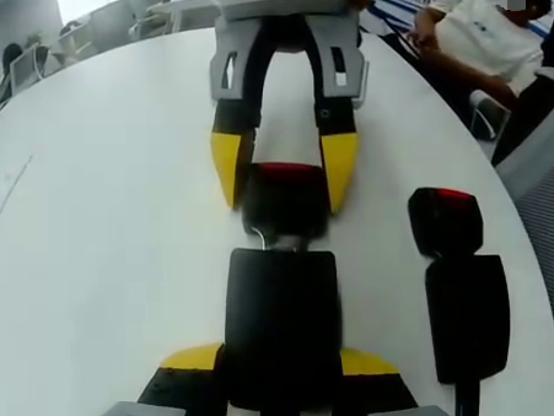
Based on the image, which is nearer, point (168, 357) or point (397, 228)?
point (168, 357)

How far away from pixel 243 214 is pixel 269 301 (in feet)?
0.201

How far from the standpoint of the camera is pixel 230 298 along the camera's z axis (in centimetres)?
11.1

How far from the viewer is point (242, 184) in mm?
174

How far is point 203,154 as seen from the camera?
211mm

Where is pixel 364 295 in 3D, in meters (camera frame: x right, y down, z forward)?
(0.051, 0.050, 0.139)

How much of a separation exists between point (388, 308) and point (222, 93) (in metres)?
0.168

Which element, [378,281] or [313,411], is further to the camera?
[378,281]

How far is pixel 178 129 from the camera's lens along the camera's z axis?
9.21 inches

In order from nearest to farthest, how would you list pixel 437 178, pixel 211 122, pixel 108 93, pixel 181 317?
pixel 181 317, pixel 437 178, pixel 211 122, pixel 108 93

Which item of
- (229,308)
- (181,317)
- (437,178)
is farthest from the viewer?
(437,178)

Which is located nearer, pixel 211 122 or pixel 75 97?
pixel 211 122

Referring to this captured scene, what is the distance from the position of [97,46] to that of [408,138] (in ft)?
9.597

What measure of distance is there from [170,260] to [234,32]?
157 mm

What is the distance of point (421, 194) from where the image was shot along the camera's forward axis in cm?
15.5

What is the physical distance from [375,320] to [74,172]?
0.957 ft

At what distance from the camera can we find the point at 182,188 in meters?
0.188

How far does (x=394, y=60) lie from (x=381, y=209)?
0.364 metres

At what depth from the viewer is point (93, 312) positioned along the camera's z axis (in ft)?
0.416

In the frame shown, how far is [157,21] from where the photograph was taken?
171.4cm

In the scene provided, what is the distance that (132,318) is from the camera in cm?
12.7

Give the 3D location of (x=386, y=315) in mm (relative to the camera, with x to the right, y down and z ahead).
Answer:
(63, 61, 131)

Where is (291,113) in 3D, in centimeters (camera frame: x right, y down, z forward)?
(1.5, -9.5, 24.8)
